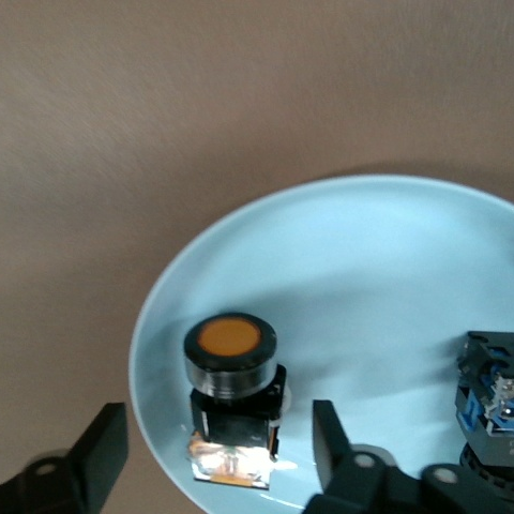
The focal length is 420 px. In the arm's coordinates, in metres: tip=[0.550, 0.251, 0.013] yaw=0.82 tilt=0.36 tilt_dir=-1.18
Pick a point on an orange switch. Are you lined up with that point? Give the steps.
Orange switch: at (230, 394)
Going straight down, the gripper lands at: (221, 418)
Error right in the image ≈ 0.007 m
Error up in the image ≈ 0.023 m
Image right, in the arm's axes = (cos(yaw), sin(yaw)) = (cos(0.82), sin(0.82)) = (0.682, 0.731)
Image up, in the arm's axes = (-sin(yaw), cos(yaw)) = (-0.731, 0.682)
Move = error right × image right + error up × image up = 0.007 × (0.682, 0.731) + 0.023 × (-0.731, 0.682) = (-0.012, 0.021) m
Goal = tip + move = (0.550, 0.251) + (-0.012, 0.021) = (0.538, 0.272) m
Distance to move = √((-0.012)² + 0.021²) = 0.024 m
Lined up (within 0.02 m)? 0.024 ≥ 0.02, so no
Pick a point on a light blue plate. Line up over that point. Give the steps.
Light blue plate: at (383, 277)
Going straight down, the gripper lands at: (221, 418)
Error right in the image ≈ 0.060 m
Error up in the image ≈ 0.055 m
Image right, in the arm's axes = (cos(yaw), sin(yaw)) = (cos(0.82), sin(0.82)) = (0.682, 0.731)
Image up, in the arm's axes = (-sin(yaw), cos(yaw)) = (-0.731, 0.682)
Move = error right × image right + error up × image up = 0.060 × (0.682, 0.731) + 0.055 × (-0.731, 0.682) = (0.001, 0.081) m
Goal = tip + move = (0.550, 0.251) + (0.001, 0.081) = (0.551, 0.332) m
Distance to move = √(0.001² + 0.081²) = 0.081 m
Lined up to begin with (within 0.02 m)? 0.081 ≥ 0.02, so no
